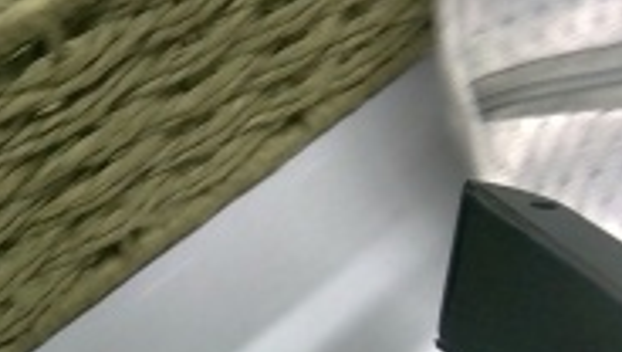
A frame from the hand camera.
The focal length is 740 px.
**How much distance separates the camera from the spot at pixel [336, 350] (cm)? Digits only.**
15.0

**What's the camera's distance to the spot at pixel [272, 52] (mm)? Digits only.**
160

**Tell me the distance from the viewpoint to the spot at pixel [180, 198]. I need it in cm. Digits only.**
15.9

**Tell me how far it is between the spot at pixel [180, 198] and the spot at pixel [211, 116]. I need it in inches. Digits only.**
0.7

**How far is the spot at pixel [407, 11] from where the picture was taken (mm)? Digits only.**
194

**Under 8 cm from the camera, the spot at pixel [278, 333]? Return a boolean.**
false

